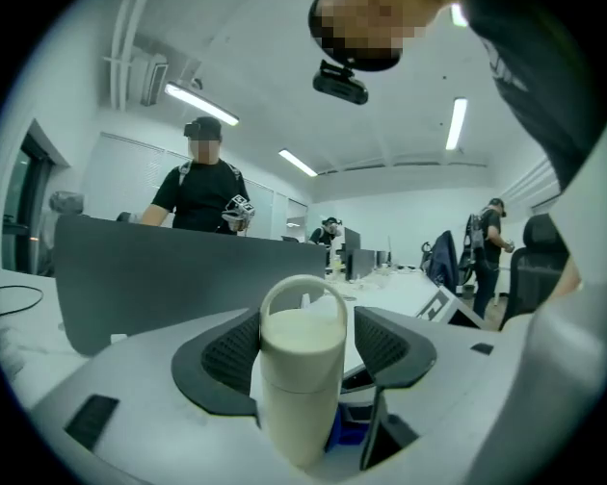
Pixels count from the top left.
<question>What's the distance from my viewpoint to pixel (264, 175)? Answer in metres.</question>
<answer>3.005 m.</answer>
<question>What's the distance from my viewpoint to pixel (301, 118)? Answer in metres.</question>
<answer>2.271 m.</answer>
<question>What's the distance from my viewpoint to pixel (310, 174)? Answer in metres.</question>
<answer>3.214 m.</answer>
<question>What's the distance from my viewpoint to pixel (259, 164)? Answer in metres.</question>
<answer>2.863 m.</answer>
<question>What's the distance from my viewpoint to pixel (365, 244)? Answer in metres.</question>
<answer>3.487 m.</answer>
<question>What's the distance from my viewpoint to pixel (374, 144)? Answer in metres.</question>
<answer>2.743 m.</answer>
